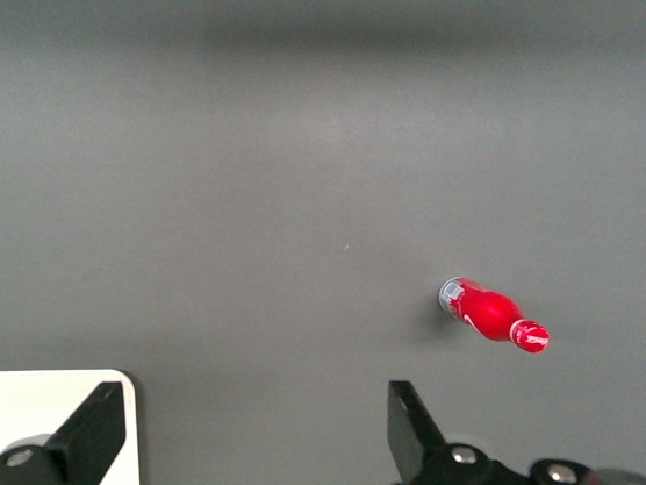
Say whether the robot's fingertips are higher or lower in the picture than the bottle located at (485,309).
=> Lower
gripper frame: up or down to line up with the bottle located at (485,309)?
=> Down
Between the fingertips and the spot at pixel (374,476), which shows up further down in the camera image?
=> The spot at pixel (374,476)
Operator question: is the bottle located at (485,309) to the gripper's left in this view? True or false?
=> False
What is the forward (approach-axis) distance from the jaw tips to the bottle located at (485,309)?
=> About 32cm
